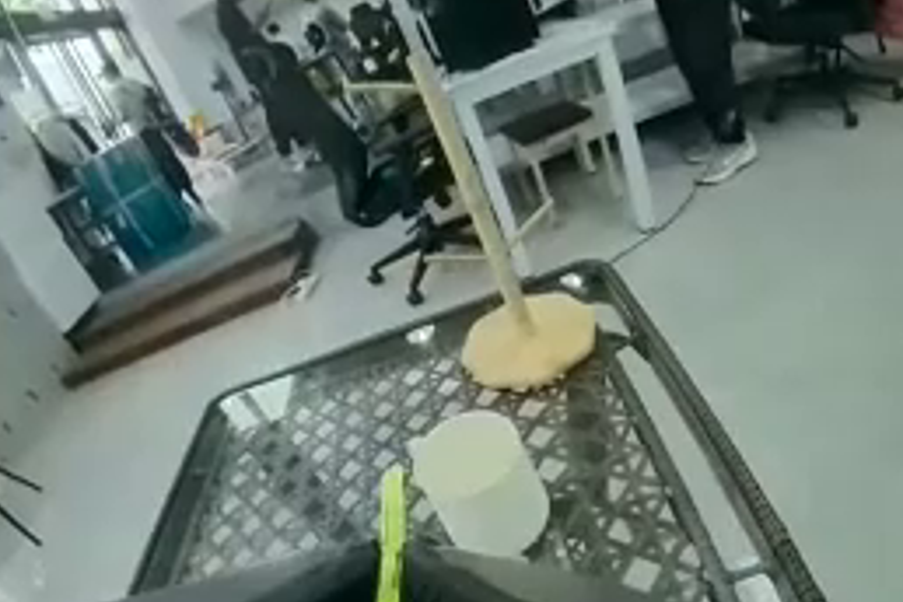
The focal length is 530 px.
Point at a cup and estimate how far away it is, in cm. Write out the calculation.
Location: (474, 470)
Endpoints: (436, 510), (530, 463)
Size in pixels = sqrt((530 - 436)**2 + (510 - 463)**2) = 105 px
Real size ~ 7.4 cm
Distance = focal length * real size / size in pixels = 530 * 7.4 / 105 = 37.4 cm
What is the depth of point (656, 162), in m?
2.236
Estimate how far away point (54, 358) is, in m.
3.031
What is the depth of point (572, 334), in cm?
55.1
